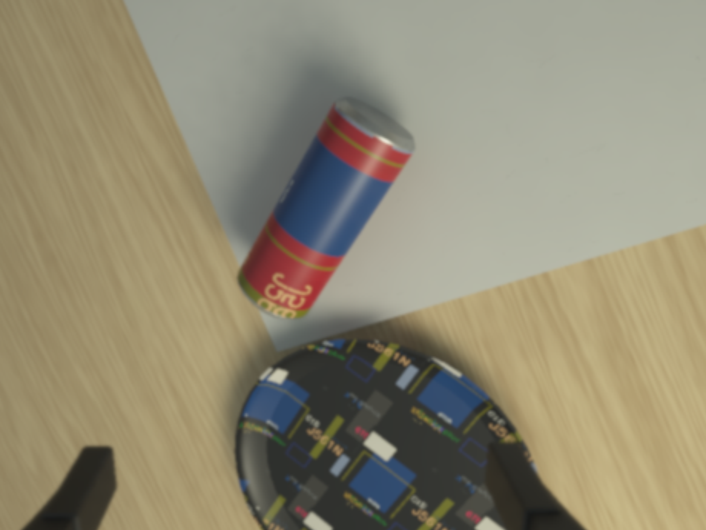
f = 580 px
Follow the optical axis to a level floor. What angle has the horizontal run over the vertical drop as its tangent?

About 23°.

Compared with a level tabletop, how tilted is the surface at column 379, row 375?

About 0°.

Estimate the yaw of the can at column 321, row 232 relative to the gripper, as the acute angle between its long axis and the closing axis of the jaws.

About 58°.

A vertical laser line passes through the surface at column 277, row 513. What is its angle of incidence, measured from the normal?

About 27°.

